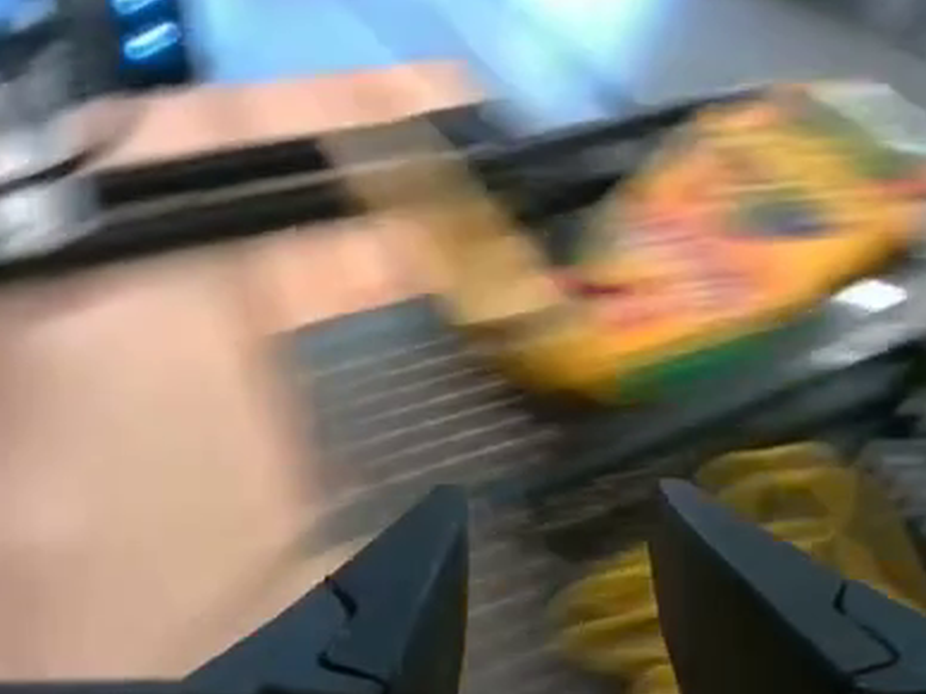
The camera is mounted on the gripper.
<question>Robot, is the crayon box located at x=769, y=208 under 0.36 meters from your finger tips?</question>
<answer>yes</answer>
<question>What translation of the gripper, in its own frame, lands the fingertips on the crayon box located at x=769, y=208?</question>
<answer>right by 0.077 meters / up by 0.024 meters / forward by 0.166 meters</answer>
